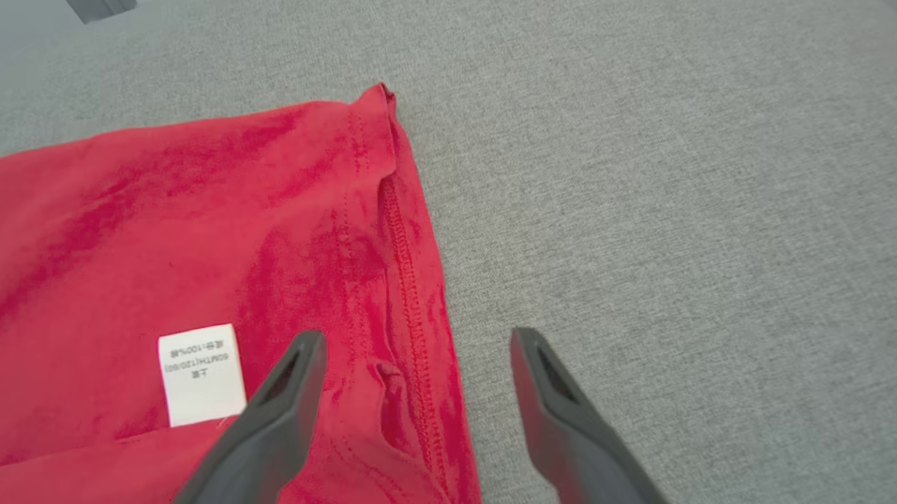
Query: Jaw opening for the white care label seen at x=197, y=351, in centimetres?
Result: Looks like 2.7 cm.
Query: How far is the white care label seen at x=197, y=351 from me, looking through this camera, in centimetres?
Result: Close to 16.0 cm.
